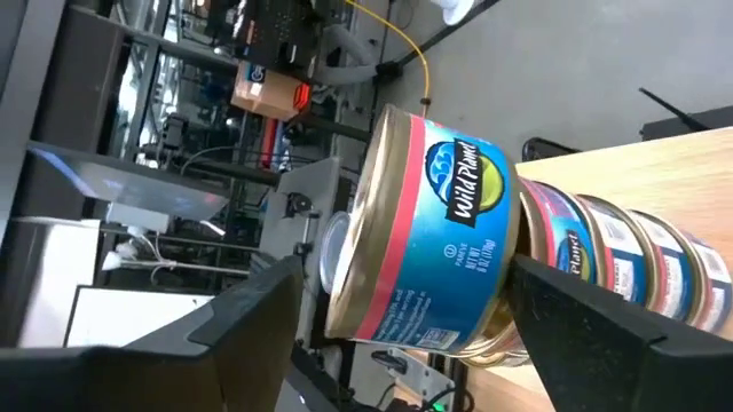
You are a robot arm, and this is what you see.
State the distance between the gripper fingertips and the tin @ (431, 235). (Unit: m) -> ~0.017 meters
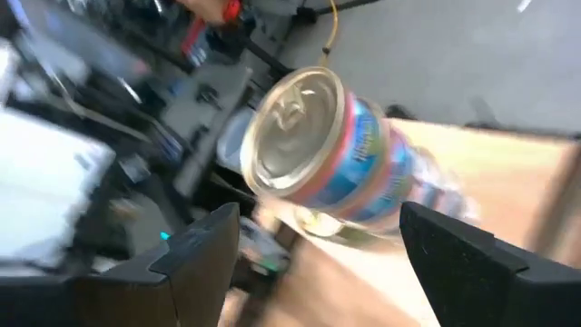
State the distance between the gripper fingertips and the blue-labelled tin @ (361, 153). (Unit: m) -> ~0.074 meters
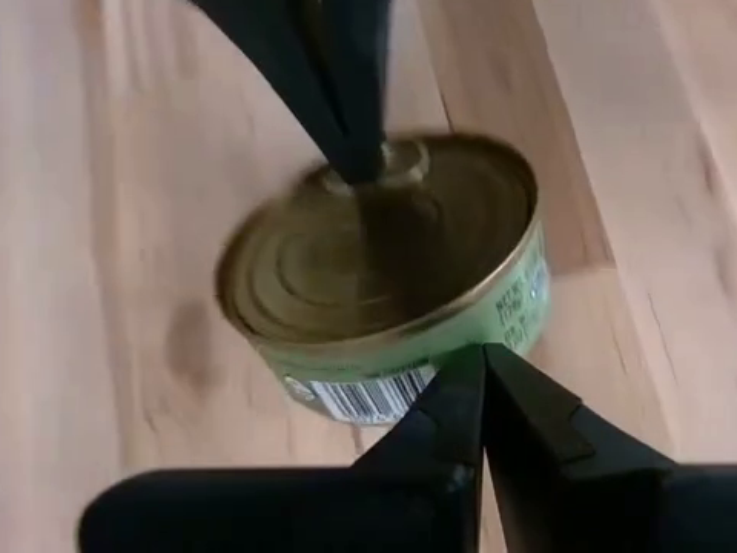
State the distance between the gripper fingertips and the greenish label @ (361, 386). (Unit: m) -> ~0.029 meters
